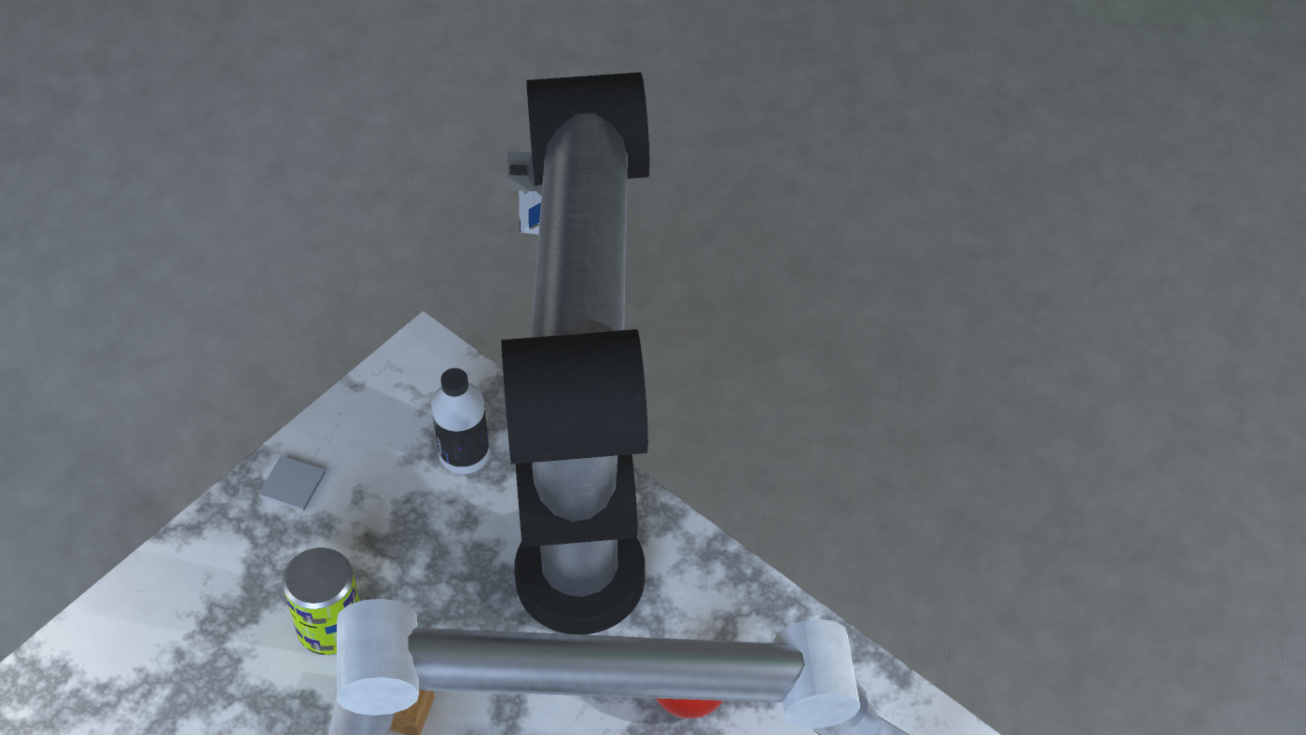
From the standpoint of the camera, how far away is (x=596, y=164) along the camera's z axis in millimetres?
1890

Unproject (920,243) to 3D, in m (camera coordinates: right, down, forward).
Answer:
(0.465, -0.215, 3.360)

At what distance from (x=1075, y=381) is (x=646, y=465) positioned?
0.73 m

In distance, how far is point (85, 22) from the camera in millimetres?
3681

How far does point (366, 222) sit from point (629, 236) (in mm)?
462

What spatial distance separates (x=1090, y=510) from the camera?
303.7 cm

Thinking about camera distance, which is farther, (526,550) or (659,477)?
(659,477)

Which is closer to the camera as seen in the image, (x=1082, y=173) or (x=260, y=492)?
(x=260, y=492)

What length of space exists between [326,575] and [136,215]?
1.55m

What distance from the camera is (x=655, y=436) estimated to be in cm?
311.9

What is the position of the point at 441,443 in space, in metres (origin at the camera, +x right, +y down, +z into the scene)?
(-0.240, 0.087, 2.199)

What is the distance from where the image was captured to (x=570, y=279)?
1.75 meters

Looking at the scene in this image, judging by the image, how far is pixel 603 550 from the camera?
80.47 inches

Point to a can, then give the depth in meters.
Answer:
[318, 596], 2.013 meters

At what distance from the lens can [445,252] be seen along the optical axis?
3346 millimetres

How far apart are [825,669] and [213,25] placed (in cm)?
240.9

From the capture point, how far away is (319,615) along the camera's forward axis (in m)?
2.02

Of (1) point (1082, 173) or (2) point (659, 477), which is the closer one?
(2) point (659, 477)
